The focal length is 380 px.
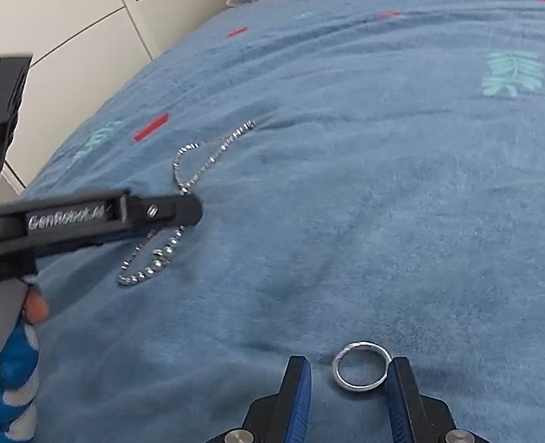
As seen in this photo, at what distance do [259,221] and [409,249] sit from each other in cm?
7.9

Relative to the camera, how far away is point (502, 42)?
0.27m

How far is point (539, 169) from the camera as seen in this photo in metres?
0.15

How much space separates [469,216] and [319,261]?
68 mm

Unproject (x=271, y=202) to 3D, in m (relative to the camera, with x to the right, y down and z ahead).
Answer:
(-0.001, -0.010, 0.200)

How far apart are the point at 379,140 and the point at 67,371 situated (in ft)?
0.75

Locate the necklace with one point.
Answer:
[184, 160]

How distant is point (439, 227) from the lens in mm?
145

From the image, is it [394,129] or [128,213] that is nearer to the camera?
[128,213]

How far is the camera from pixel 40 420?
17.4 centimetres

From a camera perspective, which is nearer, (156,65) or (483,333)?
(483,333)

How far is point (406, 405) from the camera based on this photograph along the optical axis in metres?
0.08

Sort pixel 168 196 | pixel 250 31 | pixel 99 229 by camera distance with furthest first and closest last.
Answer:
pixel 250 31 → pixel 168 196 → pixel 99 229

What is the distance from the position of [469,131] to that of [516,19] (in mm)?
264

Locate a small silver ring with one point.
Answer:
(337,373)

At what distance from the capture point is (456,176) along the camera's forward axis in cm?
16.4

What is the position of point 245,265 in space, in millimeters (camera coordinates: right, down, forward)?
(-13, 20, 174)

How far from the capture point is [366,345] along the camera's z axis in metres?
0.12

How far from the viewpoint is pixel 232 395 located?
0.13 m
